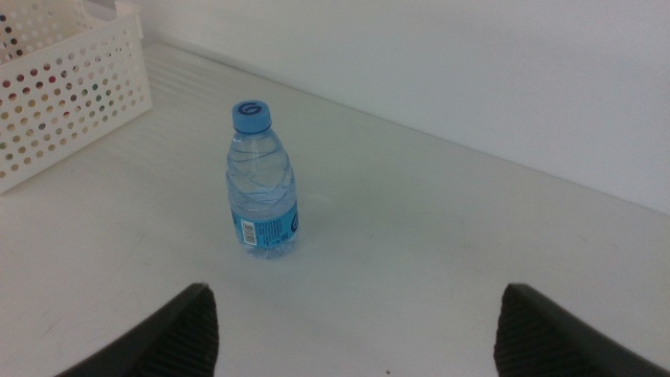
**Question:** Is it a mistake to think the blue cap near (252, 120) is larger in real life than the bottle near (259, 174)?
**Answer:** yes

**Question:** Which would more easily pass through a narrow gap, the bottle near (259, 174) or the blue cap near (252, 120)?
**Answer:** the blue cap

